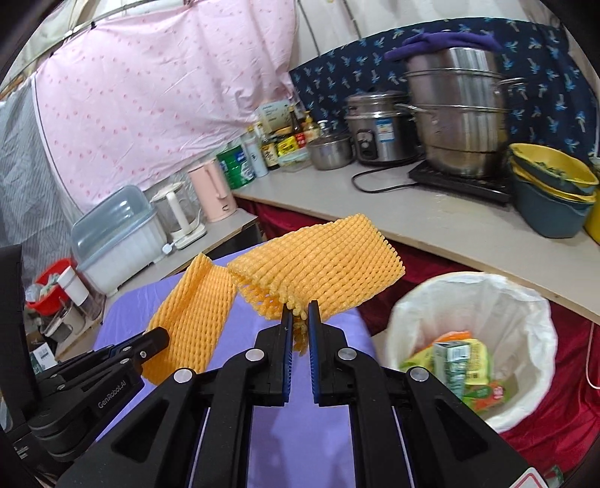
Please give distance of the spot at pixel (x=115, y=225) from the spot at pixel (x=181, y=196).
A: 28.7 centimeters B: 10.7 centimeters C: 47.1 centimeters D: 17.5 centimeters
A

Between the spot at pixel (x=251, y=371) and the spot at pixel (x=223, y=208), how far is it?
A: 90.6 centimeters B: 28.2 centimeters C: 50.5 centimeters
A

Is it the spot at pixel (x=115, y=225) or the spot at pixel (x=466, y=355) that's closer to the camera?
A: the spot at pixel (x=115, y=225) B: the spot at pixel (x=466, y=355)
B

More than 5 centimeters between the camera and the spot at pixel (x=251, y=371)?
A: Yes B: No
A

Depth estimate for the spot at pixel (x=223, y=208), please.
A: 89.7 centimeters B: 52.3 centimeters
A

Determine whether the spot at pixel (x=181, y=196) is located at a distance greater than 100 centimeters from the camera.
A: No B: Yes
A

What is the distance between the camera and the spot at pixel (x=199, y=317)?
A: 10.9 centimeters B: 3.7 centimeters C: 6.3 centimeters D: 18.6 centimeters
D

